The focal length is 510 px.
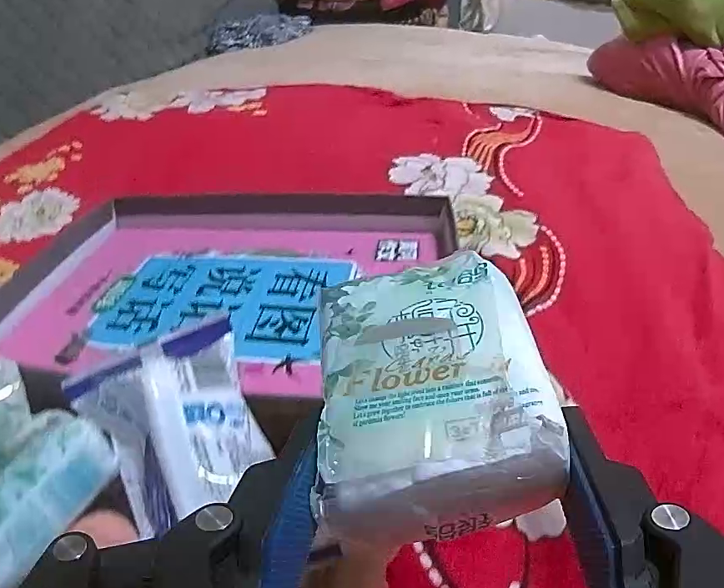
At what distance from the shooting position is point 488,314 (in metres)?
0.12

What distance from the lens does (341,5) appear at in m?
1.71

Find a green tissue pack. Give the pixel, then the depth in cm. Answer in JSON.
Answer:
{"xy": [436, 389], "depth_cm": 10.5}

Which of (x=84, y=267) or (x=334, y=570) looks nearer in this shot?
(x=334, y=570)

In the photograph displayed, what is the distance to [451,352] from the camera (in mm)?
111

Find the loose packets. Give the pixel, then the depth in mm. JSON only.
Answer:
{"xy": [32, 489], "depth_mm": 139}

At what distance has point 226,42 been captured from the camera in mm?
1303

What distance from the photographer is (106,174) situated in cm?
51.4

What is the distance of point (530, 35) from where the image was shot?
2.47 m

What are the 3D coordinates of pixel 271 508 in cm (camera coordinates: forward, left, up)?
(8.1, 1.6, -3.6)

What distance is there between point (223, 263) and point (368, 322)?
0.877 ft

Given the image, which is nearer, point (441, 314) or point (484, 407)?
point (484, 407)

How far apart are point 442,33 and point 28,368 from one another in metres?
1.60

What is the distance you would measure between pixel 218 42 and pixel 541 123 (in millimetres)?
1064

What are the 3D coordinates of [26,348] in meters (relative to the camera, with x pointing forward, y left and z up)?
(0.285, 0.223, -0.035)

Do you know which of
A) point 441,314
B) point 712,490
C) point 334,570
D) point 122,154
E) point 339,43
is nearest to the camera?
point 441,314

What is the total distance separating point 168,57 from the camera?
114.3cm

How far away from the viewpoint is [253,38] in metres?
1.32

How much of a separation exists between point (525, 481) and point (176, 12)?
1403mm
